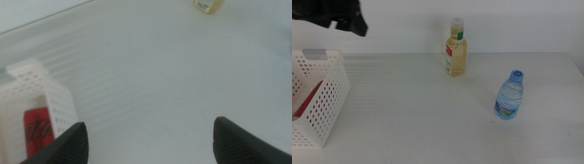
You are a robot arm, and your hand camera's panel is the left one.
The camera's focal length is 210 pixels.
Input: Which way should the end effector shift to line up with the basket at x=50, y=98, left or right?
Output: Left.
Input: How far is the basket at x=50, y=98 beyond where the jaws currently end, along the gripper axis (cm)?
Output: Estimated 18.6 cm.
